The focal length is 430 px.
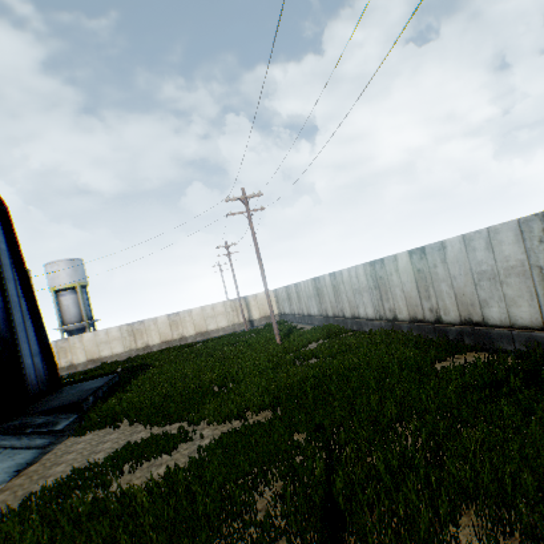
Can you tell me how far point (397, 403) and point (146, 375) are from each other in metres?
18.1

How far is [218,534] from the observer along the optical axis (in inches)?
259

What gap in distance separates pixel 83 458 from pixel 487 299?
41.7 feet

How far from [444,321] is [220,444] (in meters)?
8.98

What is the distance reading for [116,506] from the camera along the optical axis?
7596mm

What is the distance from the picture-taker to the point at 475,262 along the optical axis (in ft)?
40.4

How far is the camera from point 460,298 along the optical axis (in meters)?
13.5

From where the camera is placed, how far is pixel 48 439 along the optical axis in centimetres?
1645

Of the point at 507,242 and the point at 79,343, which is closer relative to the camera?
the point at 507,242

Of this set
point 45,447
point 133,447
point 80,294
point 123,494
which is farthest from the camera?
point 80,294

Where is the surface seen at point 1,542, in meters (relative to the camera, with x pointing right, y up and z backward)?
(-4.16, -4.23, -7.15)

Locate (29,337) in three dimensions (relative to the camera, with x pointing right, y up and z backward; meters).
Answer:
(-13.30, -3.68, -25.45)

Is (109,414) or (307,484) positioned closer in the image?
(307,484)

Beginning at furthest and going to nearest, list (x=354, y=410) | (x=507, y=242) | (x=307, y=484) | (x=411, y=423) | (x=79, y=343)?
(x=79, y=343) → (x=507, y=242) → (x=354, y=410) → (x=411, y=423) → (x=307, y=484)

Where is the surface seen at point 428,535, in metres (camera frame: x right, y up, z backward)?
(1.80, -3.00, -4.65)

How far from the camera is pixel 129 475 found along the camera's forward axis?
34.0 feet

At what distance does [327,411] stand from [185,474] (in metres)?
3.47

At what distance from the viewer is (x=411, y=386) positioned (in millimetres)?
10753

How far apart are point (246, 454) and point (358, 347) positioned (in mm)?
9543

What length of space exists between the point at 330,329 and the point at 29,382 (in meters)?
16.5

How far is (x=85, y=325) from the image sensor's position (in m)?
52.3

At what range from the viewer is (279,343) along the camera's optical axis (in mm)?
25355
